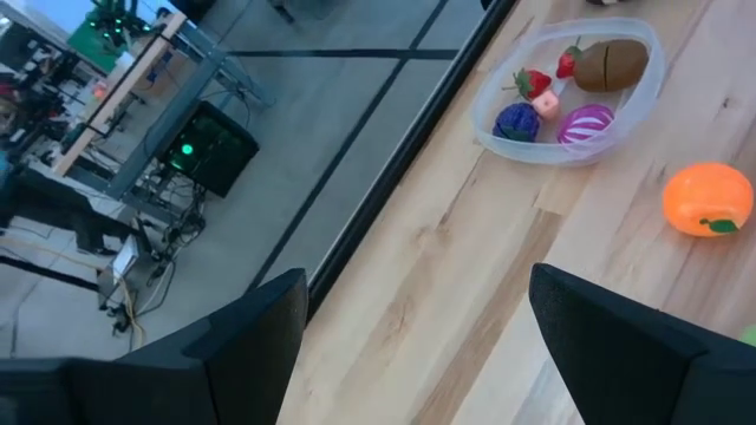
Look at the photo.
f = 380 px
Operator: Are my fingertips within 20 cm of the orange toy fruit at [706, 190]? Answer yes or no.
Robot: no
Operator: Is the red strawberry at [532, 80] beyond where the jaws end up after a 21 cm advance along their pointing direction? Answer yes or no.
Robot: yes
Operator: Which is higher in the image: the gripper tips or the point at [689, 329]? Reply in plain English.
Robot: In the image, the gripper tips appear higher than the point at [689, 329].
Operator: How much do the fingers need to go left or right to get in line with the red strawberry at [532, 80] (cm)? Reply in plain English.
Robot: 16.3 cm right or so.
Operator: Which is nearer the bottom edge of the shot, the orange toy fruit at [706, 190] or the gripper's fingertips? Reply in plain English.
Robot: The gripper's fingertips are closer to the bottom edge than the orange toy fruit at [706, 190].
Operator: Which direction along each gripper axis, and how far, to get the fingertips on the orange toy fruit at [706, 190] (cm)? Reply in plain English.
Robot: The gripper should go 22.5 cm right, 2.0 cm down and 16.9 cm forward.
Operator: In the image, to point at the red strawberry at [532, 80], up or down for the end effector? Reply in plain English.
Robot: Nudge it up.
